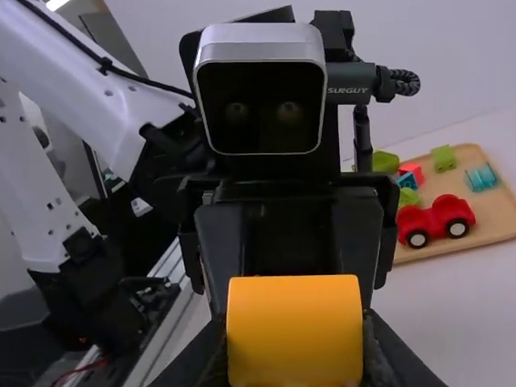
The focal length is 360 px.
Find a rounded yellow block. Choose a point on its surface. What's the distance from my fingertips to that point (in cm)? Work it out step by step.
Where the fingertips would meet: at (295, 330), depth ≈ 9.5 cm
Rounded yellow block: at (294, 327), depth ≈ 8.2 cm
Ahead = object depth − fingertip depth = 8.2 − 9.5 = -1.3 cm
Right of the fingertips ≈ 0.0 cm
Down from the fingertips ≈ -0.5 cm
Straight-line distance = √(ahead² + right² + down²) = √((-1.3)² + 0.0² + (-0.5)²) = 1.4 cm
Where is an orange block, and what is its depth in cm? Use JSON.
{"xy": [414, 168], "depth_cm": 57.4}
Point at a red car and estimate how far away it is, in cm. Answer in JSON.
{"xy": [448, 218], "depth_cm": 43.0}
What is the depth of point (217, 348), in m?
0.074
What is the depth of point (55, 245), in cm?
37.3
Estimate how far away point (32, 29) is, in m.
0.247
